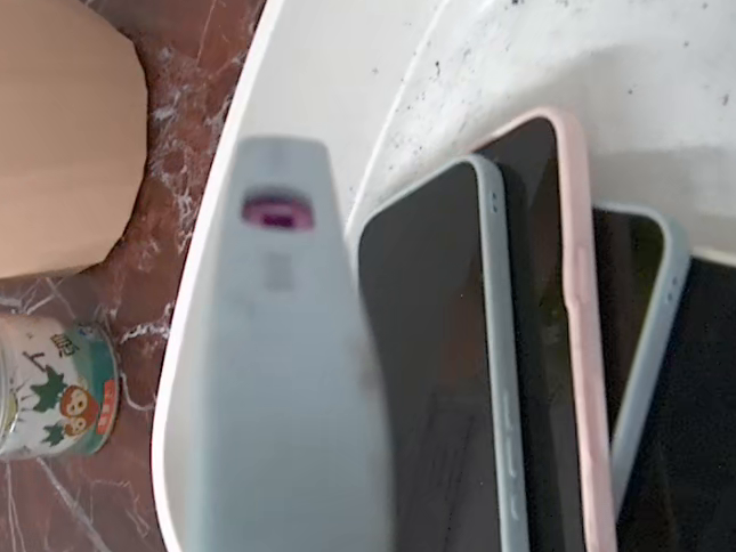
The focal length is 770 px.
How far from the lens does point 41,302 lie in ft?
1.737

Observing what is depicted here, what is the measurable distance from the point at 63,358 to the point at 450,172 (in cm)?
27.0

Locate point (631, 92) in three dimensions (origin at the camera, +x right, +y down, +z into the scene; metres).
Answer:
(0.085, -0.055, 0.280)

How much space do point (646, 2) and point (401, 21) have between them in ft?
0.277

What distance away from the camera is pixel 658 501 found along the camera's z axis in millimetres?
245

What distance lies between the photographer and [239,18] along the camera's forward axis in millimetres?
417

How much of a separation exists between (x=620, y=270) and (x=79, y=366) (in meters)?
0.316

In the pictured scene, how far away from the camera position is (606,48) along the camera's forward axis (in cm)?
28.8

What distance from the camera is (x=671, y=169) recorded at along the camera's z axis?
0.883 feet

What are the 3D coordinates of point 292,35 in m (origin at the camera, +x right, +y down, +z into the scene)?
(-0.029, -0.078, 0.286)

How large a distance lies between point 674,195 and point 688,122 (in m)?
0.021

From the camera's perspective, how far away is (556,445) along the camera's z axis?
239mm

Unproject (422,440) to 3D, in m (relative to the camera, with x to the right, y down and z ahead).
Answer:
(0.018, 0.055, 0.271)

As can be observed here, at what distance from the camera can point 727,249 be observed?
25.5 centimetres

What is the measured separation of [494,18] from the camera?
31.6 cm

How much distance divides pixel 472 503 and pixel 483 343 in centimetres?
4.8

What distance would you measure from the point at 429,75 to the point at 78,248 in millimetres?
235

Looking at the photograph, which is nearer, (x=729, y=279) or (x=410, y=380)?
(x=729, y=279)

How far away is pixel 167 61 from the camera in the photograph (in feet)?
1.495
